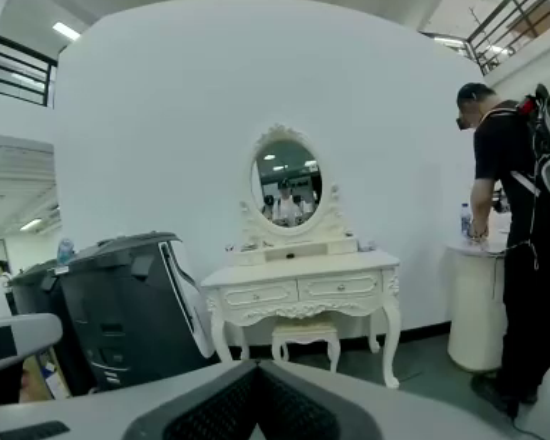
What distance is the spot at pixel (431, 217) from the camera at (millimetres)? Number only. 1290
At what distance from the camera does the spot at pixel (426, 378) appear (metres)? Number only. 0.921
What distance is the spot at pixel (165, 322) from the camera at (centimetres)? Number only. 87.5
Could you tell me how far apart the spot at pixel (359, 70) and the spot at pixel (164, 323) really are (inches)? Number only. 75.3
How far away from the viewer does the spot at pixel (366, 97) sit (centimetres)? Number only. 131.5
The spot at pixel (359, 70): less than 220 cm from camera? Yes
